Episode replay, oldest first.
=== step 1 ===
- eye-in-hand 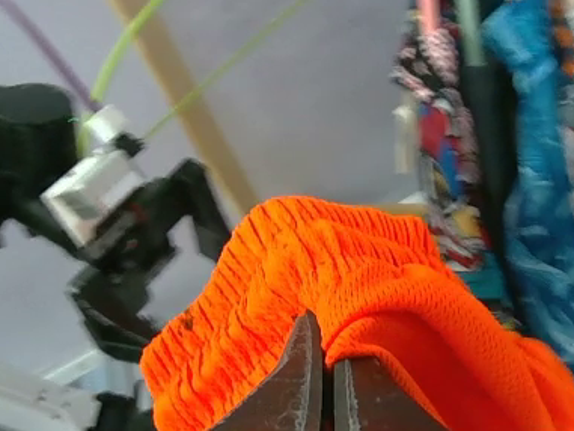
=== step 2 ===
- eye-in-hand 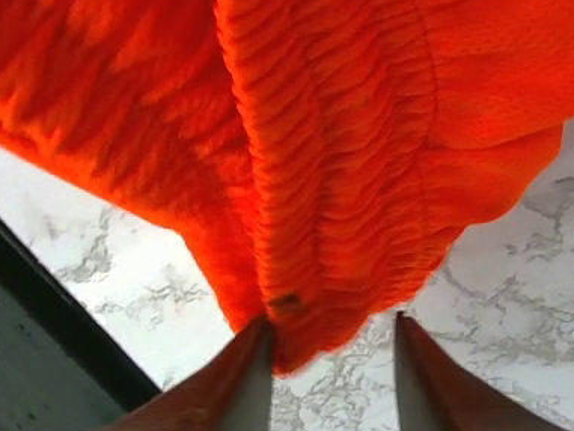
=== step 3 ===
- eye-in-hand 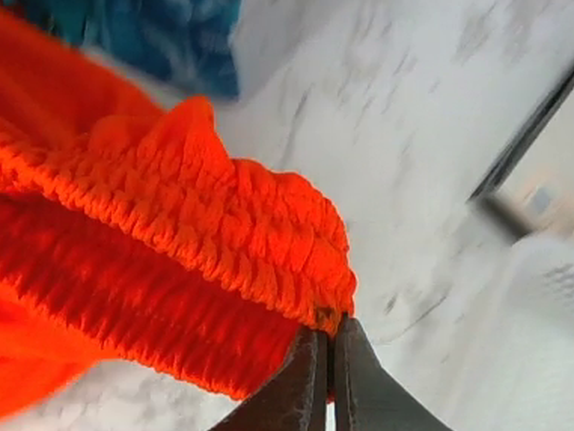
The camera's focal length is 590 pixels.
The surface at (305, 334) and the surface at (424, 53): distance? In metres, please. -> 0.430 metres
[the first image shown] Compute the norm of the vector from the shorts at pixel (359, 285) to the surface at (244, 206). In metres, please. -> 0.747 metres
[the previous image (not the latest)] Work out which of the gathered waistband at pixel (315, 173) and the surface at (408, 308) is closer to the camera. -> the gathered waistband at pixel (315, 173)
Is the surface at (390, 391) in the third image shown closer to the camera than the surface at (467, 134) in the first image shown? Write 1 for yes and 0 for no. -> 1
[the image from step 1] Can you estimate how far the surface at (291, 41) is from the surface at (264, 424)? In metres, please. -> 0.863 metres
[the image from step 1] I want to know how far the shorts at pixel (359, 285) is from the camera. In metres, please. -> 0.136 metres
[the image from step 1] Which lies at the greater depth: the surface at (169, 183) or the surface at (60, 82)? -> the surface at (60, 82)
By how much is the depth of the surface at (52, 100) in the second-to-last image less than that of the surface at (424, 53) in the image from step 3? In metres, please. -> 0.377 metres
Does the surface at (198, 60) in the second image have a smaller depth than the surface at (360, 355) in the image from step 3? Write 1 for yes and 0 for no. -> 0
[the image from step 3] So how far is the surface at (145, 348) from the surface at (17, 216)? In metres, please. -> 0.048 metres
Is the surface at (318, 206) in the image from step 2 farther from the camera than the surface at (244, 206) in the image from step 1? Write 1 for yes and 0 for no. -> 0
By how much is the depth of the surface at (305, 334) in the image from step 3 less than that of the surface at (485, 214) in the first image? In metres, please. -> 0.307 metres
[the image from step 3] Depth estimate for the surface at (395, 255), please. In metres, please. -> 0.485 metres
